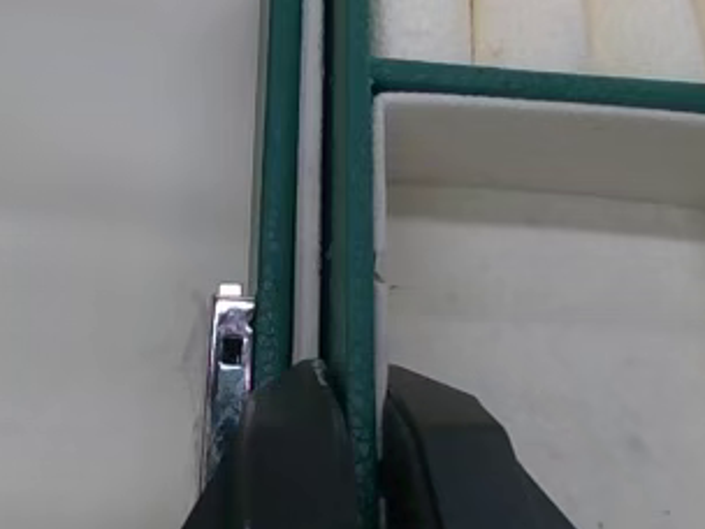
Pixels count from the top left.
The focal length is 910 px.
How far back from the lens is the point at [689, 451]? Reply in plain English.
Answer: That's 11.9 centimetres.
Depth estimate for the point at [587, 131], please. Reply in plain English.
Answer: 12.2 centimetres or so.
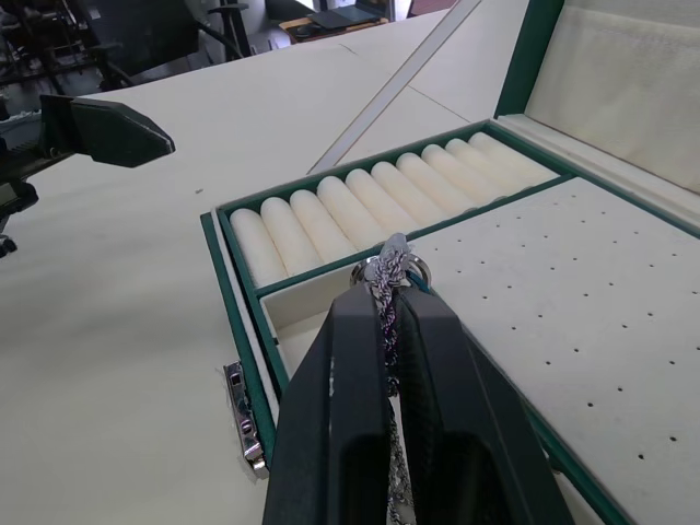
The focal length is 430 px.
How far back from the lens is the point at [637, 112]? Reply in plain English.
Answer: That's 19.1 centimetres.
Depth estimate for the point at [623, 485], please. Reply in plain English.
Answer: 10.0 centimetres or so.
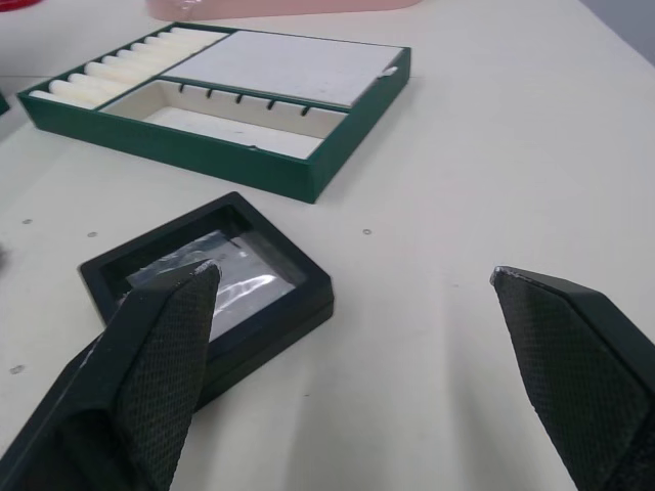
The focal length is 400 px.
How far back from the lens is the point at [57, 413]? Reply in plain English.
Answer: That's 5.4 centimetres.
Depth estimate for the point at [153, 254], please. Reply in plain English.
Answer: 15.9 centimetres or so.
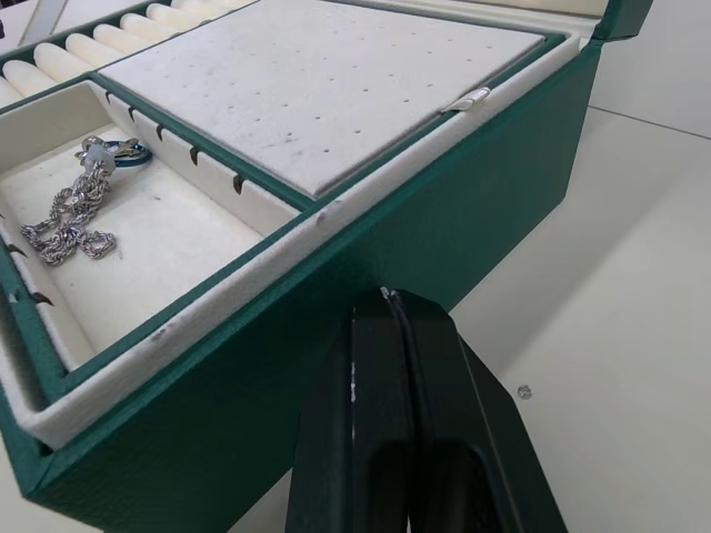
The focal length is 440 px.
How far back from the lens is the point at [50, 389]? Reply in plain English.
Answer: That's 7.0 centimetres.
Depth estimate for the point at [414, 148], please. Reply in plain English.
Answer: 9.1 centimetres or so.
